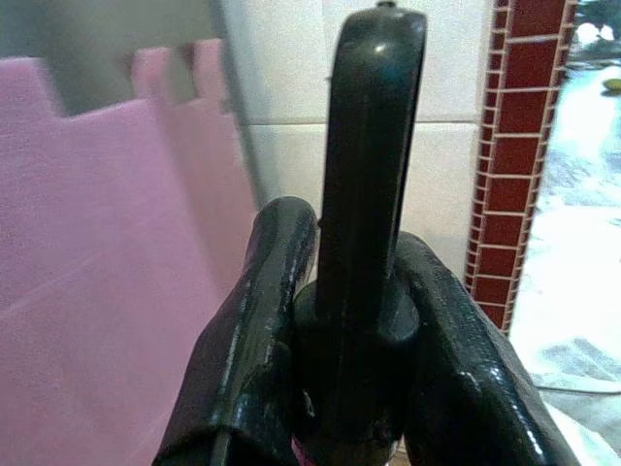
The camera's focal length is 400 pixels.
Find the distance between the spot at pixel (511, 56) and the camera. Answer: Approximately 0.399 meters.
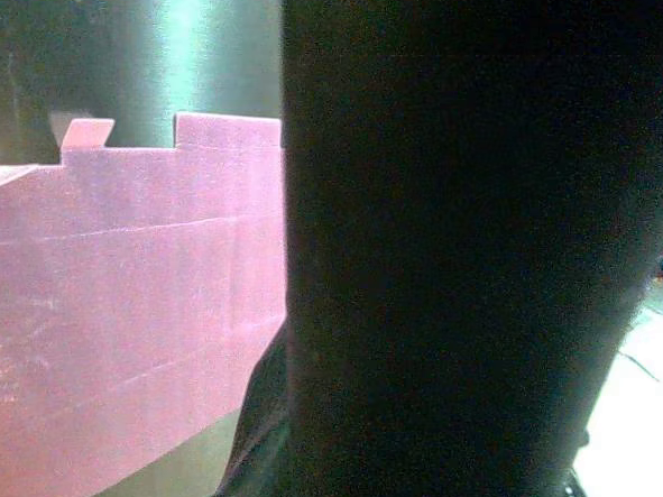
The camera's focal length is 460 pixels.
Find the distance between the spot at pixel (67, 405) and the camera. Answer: Approximately 0.422 meters.
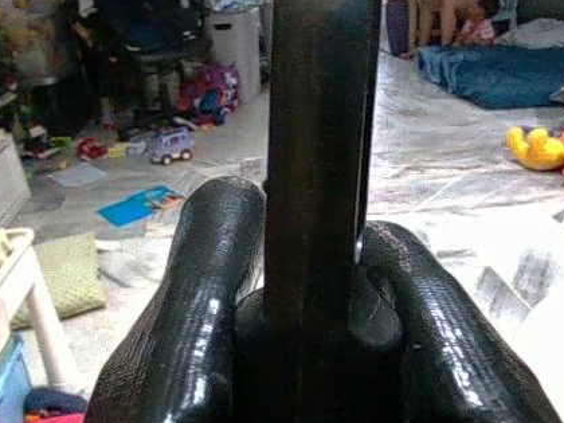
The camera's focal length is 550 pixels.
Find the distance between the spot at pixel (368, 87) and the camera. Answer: Approximately 0.062 meters.
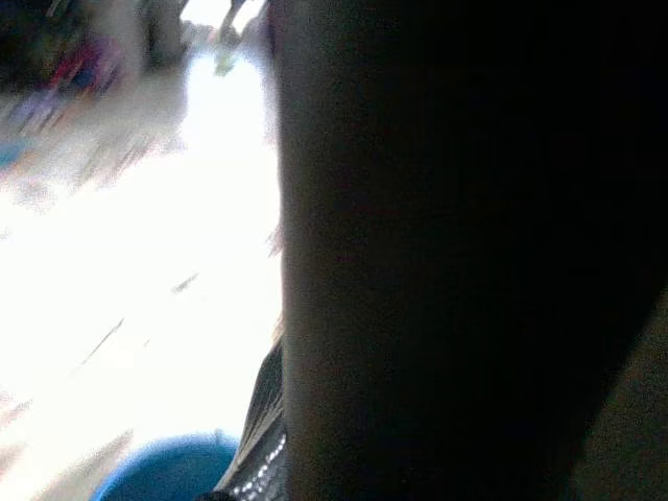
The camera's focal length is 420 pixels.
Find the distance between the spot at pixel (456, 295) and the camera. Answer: Approximately 0.060 meters.
